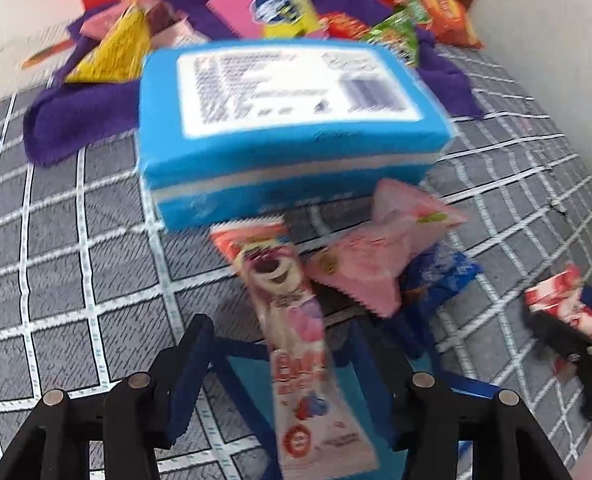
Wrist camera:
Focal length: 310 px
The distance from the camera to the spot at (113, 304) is 12.5 cm.
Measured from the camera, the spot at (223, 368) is 12.1 cm away.
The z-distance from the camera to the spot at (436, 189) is 19.2 cm.
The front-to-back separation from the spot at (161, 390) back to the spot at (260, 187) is 6.8 cm.
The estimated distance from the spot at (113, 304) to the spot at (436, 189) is 20.6 cm.
